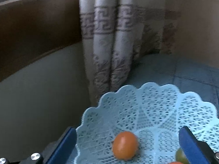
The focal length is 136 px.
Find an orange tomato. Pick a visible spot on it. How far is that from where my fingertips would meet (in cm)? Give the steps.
Where the fingertips would meet: at (126, 127), depth: about 13.1 cm
Orange tomato: at (125, 145), depth: about 16.8 cm
Forward = object depth - fingertip depth = 16.8 - 13.1 = 3.7 cm
Right of the fingertips: about -0.2 cm
Down from the fingertips: about 3.6 cm
Straight-line distance = sqrt(forward^2 + right^2 + down^2) = sqrt(3.7^2 + (-0.2)^2 + 3.6^2) = 5.2 cm
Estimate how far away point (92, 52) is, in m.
0.239
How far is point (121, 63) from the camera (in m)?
0.256
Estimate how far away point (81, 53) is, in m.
0.290
